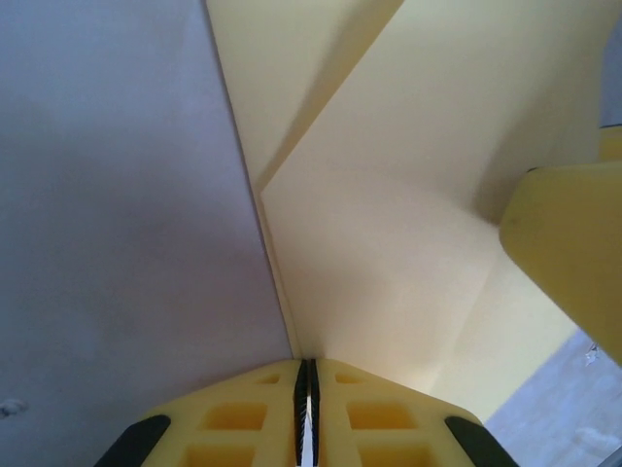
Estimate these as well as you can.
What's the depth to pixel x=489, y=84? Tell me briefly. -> Pixel x=489, y=84 lies at roughly 93 mm from the camera.
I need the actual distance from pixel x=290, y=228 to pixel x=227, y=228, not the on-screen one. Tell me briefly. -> distance from pixel x=290, y=228 to pixel x=227, y=228 is roughly 13 mm
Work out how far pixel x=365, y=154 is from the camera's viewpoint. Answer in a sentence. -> From where the picture was taken, pixel x=365, y=154 is about 83 mm away.
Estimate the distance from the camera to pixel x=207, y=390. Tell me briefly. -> Pixel x=207, y=390 appears at a camera distance of 73 mm.
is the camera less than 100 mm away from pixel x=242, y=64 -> Yep
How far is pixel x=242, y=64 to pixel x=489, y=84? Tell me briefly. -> The Euclidean distance from pixel x=242, y=64 to pixel x=489, y=84 measures 63 mm.
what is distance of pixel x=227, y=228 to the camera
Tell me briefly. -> The depth of pixel x=227, y=228 is 72 mm.
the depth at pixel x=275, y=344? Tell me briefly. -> The camera's distance to pixel x=275, y=344 comes out to 86 mm.
